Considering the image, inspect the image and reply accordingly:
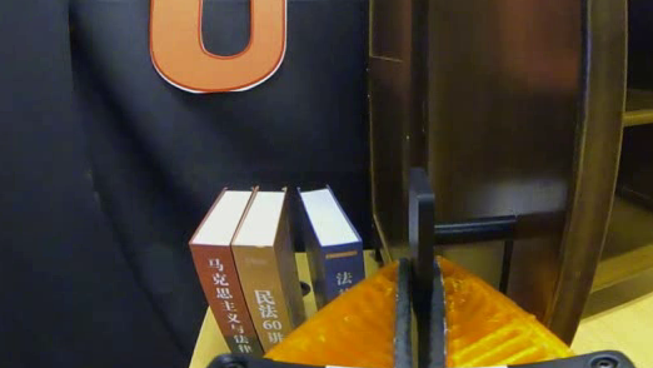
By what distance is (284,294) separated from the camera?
398mm

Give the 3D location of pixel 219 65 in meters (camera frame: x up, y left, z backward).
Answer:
(0.249, 0.220, -0.745)

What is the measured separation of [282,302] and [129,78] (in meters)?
0.60

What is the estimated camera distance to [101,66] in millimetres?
700

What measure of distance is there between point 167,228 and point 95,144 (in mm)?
254

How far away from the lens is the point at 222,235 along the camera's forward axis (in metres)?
0.38

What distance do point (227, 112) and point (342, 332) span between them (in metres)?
0.74

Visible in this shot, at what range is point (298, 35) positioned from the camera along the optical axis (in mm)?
740

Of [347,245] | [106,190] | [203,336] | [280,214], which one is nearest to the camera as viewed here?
[347,245]

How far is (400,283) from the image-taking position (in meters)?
0.13

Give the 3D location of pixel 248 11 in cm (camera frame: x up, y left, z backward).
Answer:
(36.8, 17.0, -71.3)

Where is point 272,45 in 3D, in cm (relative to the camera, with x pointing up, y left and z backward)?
(29.9, 11.6, -74.2)

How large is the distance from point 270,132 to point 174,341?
713mm

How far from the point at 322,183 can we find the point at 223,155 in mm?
217

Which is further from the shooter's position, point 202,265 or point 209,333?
point 209,333

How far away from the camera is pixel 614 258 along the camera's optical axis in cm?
53.4

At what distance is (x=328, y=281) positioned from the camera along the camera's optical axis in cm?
38.1

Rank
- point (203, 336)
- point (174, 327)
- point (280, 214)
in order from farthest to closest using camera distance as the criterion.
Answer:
point (174, 327), point (203, 336), point (280, 214)

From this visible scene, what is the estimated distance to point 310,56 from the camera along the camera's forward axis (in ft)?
2.49

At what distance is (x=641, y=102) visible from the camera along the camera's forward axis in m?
0.45

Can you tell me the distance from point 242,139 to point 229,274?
0.48 meters

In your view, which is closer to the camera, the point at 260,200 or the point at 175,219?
the point at 260,200

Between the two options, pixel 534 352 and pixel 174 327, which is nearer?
pixel 534 352
